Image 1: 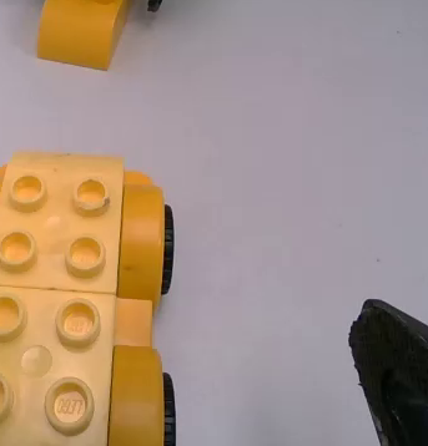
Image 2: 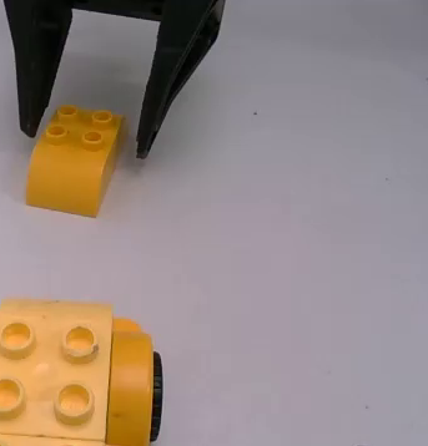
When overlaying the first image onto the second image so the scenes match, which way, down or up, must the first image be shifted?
down

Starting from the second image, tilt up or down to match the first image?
down

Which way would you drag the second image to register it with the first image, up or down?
up

